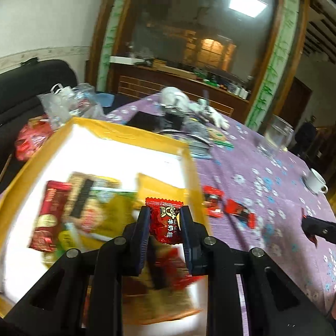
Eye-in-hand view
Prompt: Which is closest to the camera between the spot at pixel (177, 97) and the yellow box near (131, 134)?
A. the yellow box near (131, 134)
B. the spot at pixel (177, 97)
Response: A.

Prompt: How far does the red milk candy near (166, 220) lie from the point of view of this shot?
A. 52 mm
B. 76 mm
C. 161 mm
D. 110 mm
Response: D.

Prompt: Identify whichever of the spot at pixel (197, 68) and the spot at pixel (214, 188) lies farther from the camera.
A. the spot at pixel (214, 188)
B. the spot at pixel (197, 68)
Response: B.

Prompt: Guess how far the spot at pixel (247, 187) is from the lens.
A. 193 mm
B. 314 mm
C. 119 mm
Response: B.

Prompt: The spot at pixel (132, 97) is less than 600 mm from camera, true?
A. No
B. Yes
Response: A.

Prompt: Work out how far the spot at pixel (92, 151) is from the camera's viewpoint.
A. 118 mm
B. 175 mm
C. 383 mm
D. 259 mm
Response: D.

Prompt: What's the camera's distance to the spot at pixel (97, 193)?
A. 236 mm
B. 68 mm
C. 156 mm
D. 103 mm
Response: C.

